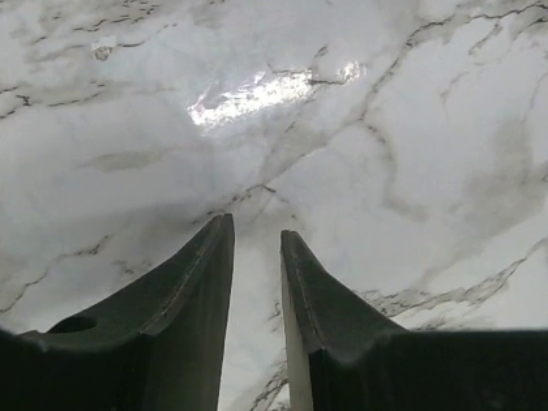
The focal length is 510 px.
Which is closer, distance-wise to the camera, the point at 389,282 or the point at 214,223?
the point at 214,223

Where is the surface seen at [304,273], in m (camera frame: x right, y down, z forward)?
(0.006, 0.014, 0.107)

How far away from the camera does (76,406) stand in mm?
50

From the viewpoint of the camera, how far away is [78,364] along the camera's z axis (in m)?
0.049

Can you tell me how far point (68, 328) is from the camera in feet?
0.264

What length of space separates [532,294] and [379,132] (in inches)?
5.23

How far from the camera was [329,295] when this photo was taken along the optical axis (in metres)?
0.095

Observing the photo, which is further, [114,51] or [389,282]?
[389,282]

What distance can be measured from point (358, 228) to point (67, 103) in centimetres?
11.1

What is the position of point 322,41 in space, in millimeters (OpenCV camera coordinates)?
(15, -52, 159)

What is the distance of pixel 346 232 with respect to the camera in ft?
0.632

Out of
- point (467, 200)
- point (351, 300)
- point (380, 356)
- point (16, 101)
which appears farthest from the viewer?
point (467, 200)

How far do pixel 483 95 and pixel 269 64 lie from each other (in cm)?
8.8

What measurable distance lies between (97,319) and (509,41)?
173 mm

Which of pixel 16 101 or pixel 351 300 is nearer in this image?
pixel 351 300

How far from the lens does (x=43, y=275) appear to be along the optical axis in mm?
156

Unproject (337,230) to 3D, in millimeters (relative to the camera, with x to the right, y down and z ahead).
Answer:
(23, 9, 191)

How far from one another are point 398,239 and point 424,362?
175mm

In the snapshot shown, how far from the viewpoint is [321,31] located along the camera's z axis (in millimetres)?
157

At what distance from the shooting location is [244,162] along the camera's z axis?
0.544 ft

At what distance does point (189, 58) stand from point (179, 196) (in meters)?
0.043

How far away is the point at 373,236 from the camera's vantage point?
19.9cm

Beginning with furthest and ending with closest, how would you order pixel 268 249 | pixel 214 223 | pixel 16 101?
pixel 268 249 → pixel 214 223 → pixel 16 101
